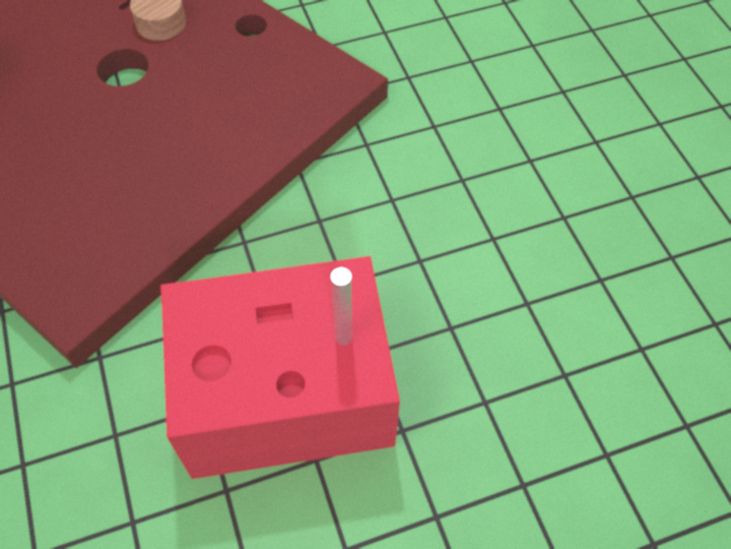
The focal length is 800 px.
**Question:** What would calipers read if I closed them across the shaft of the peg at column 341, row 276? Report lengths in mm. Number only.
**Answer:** 7

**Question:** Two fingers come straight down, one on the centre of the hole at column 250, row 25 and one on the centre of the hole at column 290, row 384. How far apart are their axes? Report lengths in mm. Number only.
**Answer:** 234

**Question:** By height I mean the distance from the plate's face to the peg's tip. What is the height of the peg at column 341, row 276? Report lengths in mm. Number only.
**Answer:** 45

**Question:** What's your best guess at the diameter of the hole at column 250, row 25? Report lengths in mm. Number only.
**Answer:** 18

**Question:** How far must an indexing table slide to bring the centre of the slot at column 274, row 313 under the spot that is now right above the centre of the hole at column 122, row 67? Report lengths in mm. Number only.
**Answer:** 193

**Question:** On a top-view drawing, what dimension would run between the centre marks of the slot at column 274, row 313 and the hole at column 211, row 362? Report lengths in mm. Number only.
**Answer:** 31

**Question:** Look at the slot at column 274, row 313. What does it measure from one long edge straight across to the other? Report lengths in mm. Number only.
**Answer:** 7

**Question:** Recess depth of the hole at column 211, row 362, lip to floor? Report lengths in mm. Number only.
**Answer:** 4

